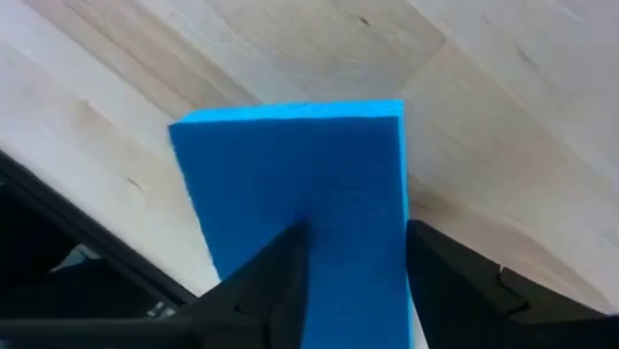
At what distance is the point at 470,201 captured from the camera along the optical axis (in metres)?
0.097

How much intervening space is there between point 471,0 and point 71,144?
0.445 feet

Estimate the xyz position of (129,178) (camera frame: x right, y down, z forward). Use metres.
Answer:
(-0.063, 0.001, 0.137)

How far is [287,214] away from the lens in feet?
0.326

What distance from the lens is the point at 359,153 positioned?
8.6cm

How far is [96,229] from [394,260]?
12.4 centimetres

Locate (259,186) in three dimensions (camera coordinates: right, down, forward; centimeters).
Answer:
(-1.3, 0.3, 9.7)

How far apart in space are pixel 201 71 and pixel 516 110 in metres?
0.081

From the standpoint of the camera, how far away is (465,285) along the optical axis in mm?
70

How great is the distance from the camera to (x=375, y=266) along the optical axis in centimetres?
10.2

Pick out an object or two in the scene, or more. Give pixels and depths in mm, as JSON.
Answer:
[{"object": "sponge", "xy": [307, 213], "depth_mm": 98}]

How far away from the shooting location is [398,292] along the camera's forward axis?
4.12 inches

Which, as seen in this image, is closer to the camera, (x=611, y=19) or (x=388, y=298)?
(x=611, y=19)

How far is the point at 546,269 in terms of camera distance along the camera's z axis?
0.326 ft

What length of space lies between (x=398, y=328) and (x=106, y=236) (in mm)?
120

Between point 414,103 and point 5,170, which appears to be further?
point 5,170

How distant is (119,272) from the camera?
0.534 ft
